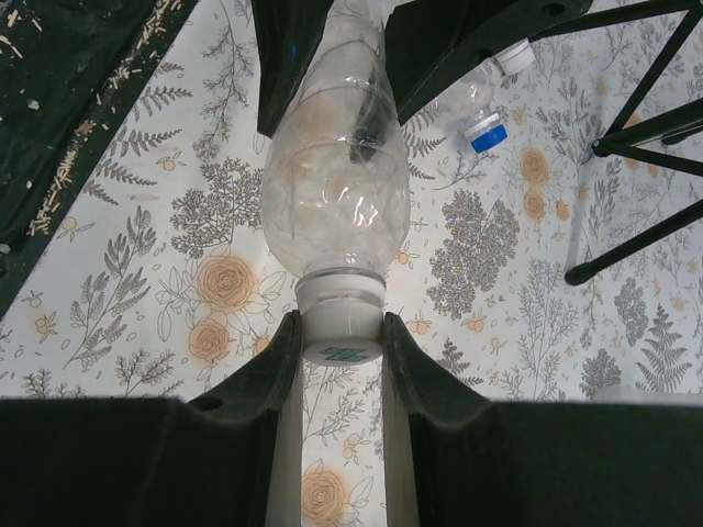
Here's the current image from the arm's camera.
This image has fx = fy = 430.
Q: Which way does the blue cap located at <497, 134> slide in the picture if it's pulled toward the white cap located at <341, 301>, right or left? Return JSON.
A: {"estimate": "left"}
Q: If this photo were printed on clear film and viewed from the front, would the blue cap located at <497, 134> be on the left or right of the bottle located at <335, 186>? Return JSON.
A: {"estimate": "right"}
Q: Judging sizes from this photo as if everything were the same distance away, would you underestimate or overestimate the size of the blue cap located at <497, 134> relative to the white cap located at <341, 301>? Return JSON.
A: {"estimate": "underestimate"}
